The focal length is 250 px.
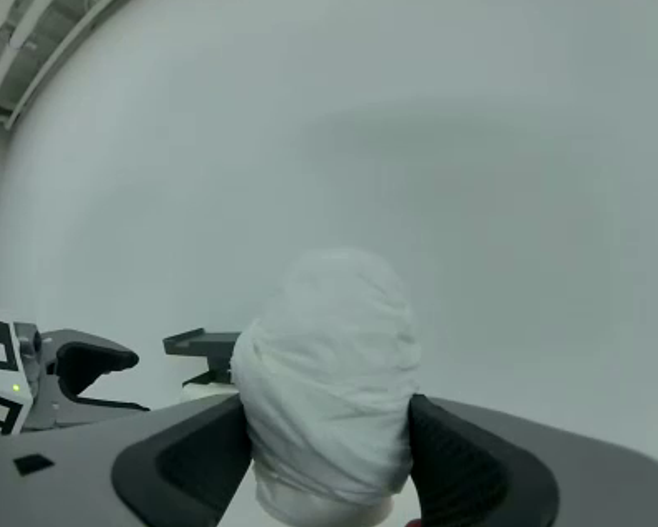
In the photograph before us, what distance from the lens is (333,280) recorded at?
0.101m

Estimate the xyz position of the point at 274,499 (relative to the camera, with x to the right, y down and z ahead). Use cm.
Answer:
(-2.5, 10.6, 8.5)

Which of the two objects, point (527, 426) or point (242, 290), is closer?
point (527, 426)

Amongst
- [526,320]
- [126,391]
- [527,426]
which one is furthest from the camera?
[126,391]

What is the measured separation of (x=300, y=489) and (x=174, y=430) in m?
0.060

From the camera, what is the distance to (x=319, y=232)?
1.134ft

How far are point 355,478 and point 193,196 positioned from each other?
1.502 feet

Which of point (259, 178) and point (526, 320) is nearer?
point (526, 320)

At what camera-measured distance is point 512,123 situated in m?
0.283

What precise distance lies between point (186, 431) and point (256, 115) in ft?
1.464

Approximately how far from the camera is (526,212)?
0.278m

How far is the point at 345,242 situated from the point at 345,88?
24.4 cm

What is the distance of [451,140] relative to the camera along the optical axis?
30.5cm

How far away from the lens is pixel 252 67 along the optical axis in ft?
1.285

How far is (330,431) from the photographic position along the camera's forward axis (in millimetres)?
84

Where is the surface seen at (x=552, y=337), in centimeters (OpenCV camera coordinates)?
(30.0, 9.7, 26.2)

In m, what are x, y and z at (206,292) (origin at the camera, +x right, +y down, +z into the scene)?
(-0.204, 0.047, 0.390)

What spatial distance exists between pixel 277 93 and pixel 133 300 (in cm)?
48.6

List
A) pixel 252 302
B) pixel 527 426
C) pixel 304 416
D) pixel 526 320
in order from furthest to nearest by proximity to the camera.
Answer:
1. pixel 252 302
2. pixel 526 320
3. pixel 304 416
4. pixel 527 426

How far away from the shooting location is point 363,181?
13.11 inches

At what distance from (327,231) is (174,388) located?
415 mm

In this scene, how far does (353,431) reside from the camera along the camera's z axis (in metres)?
0.086

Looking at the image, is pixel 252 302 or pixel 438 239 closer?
pixel 438 239
